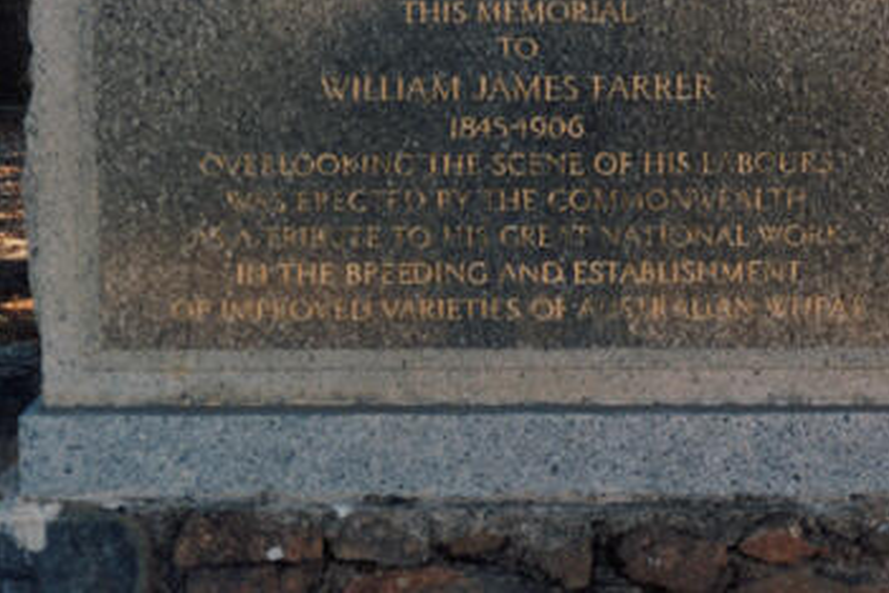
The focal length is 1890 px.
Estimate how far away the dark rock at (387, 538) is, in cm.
367.4
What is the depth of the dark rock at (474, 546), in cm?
367.6
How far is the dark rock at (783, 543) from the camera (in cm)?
366.6
